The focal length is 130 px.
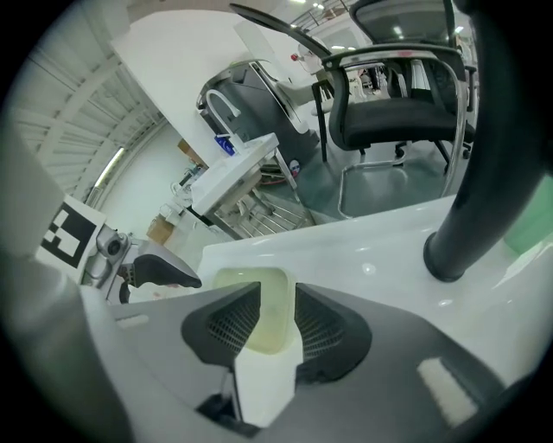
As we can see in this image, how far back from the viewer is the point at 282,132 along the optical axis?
970 mm

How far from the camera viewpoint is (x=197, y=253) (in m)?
1.934

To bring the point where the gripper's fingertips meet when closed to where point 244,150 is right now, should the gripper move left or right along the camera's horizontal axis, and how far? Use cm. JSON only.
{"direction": "left", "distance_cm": 18.5}

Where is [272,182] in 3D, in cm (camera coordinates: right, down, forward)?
(-5.9, -34.3, 118.3)

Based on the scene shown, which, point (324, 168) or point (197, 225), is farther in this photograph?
point (197, 225)

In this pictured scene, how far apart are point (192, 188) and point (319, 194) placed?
94.8 centimetres

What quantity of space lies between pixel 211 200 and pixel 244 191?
0.666 ft

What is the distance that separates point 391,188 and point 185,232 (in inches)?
142.80

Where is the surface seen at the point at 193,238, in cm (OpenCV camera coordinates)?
(-168.1, 38.2, 230.0)

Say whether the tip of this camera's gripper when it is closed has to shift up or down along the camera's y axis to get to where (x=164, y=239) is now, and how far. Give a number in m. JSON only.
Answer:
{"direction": "down", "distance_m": 0.541}

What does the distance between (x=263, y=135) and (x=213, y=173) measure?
0.492 m

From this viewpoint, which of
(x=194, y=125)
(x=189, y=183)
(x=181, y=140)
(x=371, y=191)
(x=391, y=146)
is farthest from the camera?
(x=181, y=140)

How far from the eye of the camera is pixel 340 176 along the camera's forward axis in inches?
34.11

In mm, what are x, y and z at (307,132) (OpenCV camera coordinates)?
(274, -837, 1117)

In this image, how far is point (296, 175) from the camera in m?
1.128

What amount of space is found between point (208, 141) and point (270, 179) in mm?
721

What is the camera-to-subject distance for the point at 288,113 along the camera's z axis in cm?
93.0

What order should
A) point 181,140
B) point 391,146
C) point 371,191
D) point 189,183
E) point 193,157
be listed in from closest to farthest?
point 371,191
point 391,146
point 189,183
point 181,140
point 193,157

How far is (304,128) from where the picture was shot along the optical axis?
107.8cm

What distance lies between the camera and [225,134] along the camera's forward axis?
2.016ft

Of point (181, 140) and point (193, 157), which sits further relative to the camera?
point (193, 157)

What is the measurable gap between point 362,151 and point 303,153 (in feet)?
1.714

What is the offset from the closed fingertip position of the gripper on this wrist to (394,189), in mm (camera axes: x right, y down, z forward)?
(661, -223, 479)

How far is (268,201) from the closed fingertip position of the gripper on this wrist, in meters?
1.163

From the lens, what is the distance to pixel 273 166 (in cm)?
75.5

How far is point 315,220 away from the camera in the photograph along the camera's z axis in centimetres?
90.3

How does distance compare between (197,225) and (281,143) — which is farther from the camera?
(197,225)
